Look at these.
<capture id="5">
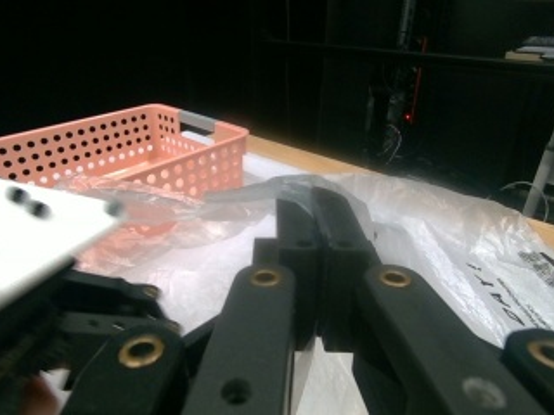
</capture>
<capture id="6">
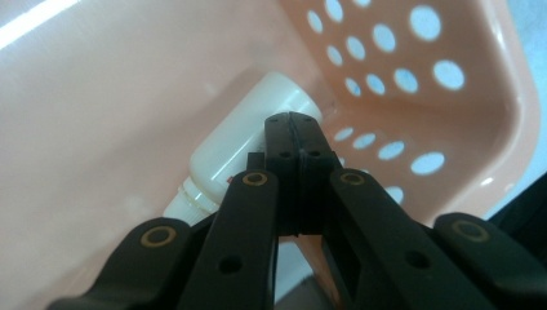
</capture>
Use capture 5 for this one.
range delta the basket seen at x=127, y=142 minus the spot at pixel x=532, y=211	-95.0 cm
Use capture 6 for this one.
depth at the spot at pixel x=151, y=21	11.3 cm
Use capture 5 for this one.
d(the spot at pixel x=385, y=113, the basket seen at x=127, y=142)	162.1 cm
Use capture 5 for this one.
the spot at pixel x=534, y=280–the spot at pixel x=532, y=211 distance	147.2 cm
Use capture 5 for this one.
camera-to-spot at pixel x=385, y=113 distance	192.4 cm
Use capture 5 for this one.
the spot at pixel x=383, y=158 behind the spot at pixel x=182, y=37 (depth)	78.7 cm
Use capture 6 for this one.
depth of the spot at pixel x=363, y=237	5.5 cm
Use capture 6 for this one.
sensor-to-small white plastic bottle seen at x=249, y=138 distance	10.6 cm
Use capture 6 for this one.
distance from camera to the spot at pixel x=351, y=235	6.1 cm
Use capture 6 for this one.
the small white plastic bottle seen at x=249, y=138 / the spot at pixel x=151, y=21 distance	6.3 cm
